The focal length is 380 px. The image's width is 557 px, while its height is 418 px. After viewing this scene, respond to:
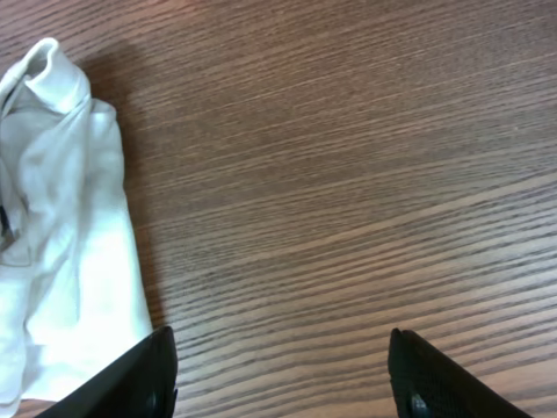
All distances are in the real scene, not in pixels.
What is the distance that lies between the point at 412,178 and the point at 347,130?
0.040 meters

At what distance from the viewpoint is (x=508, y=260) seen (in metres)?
0.190

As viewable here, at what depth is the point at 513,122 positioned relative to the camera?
0.173 m

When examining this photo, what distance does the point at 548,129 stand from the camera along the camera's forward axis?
0.172 meters

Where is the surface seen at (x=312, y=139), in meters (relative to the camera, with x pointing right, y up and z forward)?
(0.017, 0.033, 0.182)

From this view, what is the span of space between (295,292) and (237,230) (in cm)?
4.6

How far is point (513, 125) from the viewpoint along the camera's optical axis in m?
0.173

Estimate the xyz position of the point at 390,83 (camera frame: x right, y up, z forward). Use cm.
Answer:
(5.2, 5.8, 17.3)

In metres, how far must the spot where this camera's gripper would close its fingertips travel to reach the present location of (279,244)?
0.104

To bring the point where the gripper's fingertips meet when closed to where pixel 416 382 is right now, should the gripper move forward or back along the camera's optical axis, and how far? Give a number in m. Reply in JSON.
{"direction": "back", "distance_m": 0.018}

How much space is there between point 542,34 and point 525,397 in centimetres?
19.5

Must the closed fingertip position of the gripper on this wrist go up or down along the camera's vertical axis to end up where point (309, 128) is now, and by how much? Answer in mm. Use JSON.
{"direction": "up", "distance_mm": 73}

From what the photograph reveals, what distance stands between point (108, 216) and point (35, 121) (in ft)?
0.173

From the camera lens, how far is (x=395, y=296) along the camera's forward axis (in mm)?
200

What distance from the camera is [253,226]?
19.6cm

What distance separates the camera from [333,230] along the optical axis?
0.633 ft

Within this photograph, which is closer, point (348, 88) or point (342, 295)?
point (348, 88)

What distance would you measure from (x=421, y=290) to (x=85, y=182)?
0.585 ft

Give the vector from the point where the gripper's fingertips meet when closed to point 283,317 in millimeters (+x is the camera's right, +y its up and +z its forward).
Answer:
(0, -25, 113)

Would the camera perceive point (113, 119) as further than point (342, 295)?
No

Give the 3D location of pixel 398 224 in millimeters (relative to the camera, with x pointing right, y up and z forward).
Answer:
(61, -8, 190)

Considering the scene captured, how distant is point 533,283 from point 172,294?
0.635 feet

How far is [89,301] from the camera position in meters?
0.197

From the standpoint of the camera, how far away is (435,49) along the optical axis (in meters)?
0.167
